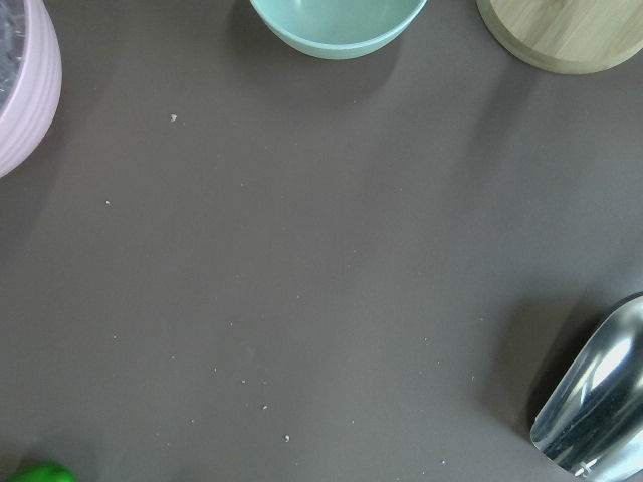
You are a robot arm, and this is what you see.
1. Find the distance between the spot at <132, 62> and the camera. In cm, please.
36.7 centimeters.
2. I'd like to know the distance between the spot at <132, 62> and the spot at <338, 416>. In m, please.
0.316 meters.
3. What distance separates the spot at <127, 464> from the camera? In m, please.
0.339 meters.
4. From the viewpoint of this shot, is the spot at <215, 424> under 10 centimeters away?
No.
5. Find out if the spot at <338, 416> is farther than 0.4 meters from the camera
No.
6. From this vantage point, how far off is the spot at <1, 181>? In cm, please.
36.0 centimeters.
